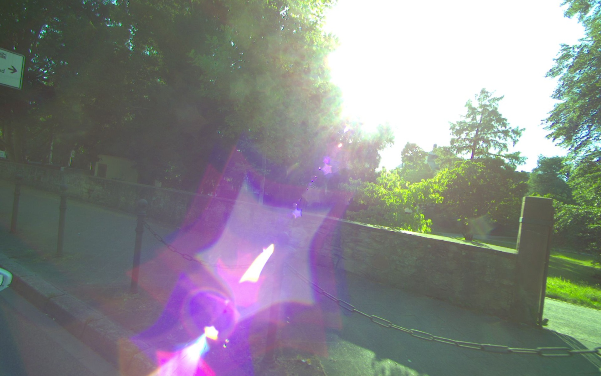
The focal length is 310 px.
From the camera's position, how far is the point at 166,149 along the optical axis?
12624 millimetres

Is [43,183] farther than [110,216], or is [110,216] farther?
[43,183]

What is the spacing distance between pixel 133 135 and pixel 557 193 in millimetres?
67069

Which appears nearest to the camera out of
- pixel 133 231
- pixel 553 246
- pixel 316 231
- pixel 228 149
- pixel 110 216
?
pixel 553 246

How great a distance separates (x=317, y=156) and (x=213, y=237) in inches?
513

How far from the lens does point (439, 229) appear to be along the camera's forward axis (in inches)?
1995

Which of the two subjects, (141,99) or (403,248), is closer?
(403,248)

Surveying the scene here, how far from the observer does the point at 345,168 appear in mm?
21858

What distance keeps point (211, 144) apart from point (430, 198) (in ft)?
28.7

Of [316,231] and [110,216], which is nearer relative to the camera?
[316,231]

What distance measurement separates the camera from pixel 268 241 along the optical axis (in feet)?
21.2

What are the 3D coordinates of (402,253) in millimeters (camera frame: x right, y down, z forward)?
(1588, 870, 4866)

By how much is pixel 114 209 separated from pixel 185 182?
3833mm

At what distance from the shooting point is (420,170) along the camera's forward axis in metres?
61.1

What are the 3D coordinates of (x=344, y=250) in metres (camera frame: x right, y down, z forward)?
(0.76, 0.92, 5.47)

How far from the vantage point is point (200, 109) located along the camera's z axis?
12.5 meters

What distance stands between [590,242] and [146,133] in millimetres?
25236

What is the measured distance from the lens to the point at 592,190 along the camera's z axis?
54.4 feet

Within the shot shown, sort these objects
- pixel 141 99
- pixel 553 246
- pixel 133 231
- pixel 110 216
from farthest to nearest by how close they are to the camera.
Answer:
pixel 141 99
pixel 110 216
pixel 133 231
pixel 553 246

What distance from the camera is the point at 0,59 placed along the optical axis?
10734mm

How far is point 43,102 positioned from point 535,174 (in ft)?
252

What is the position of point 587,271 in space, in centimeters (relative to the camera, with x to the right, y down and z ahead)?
(2257, 572, 2444)

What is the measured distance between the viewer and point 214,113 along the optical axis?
13.2 meters
